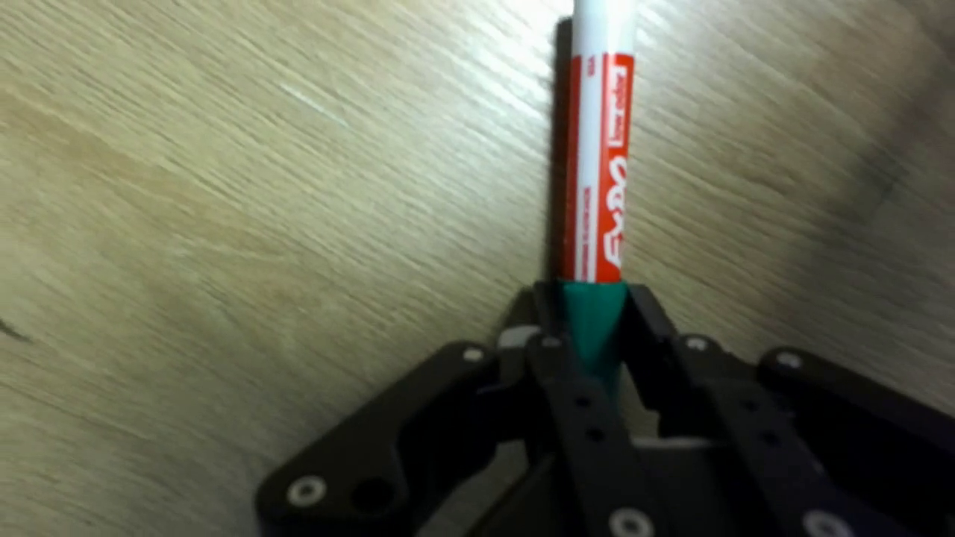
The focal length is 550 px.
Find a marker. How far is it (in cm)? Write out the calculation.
Pixel: (601, 57)
Edge pixels: (567, 195), (624, 197)
Apparent size = √((624 - 567)² + (197 - 195)²) = 57 px
Physical size ≈ 1.7 cm
Depth = focal length · physical size / apparent size = 550 · 1.7 / 57 = 16.4 cm
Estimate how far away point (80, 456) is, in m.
0.176
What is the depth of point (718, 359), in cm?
12.2
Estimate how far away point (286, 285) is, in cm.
17.7
